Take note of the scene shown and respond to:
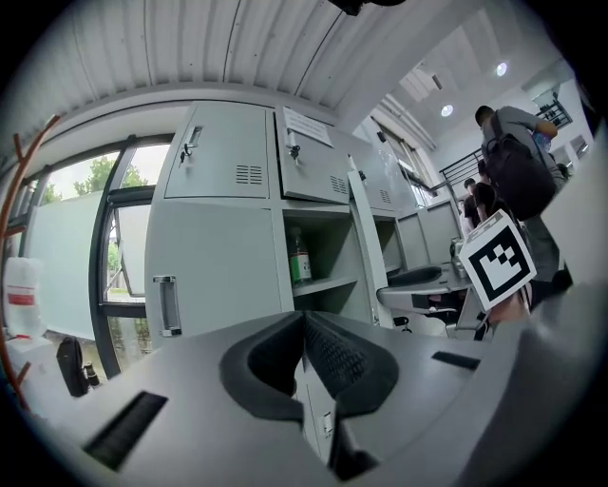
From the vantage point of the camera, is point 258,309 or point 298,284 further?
point 298,284

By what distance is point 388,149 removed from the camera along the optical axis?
83.87 inches

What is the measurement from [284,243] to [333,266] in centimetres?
32.1

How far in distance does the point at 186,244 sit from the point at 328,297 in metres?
0.572

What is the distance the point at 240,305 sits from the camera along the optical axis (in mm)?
255

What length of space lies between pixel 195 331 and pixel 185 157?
1.382 feet

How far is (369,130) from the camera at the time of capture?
2036mm

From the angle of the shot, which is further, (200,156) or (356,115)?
(356,115)

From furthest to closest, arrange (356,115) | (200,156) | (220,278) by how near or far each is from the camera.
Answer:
(356,115)
(200,156)
(220,278)

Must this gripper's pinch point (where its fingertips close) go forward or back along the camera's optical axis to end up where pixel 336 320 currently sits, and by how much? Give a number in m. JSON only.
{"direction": "back", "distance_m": 0.020}

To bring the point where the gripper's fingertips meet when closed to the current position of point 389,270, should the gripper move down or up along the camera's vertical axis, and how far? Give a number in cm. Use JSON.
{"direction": "down", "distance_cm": 8.0}

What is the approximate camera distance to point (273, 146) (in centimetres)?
41.7

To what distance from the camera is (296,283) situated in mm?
458

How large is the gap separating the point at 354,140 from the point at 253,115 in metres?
0.526

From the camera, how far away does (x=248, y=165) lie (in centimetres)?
36.3

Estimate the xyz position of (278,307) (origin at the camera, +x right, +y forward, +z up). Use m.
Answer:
(-0.053, 0.289, -0.141)

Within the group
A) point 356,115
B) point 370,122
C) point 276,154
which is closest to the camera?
point 276,154

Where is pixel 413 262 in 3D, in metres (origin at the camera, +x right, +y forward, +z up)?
(0.490, 0.551, -0.097)

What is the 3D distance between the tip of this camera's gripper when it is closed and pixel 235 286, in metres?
0.212

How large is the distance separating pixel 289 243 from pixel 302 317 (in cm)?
41.2

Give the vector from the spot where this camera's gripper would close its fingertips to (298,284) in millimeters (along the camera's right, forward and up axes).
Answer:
(-24, 342, -87)

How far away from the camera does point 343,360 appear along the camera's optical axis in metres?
0.063

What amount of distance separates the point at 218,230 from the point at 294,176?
0.790 ft

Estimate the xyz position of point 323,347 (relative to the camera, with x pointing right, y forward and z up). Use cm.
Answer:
(1.3, 8.1, -6.9)

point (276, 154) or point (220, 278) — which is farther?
point (276, 154)

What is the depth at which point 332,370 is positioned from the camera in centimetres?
7.0

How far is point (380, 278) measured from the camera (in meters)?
0.207
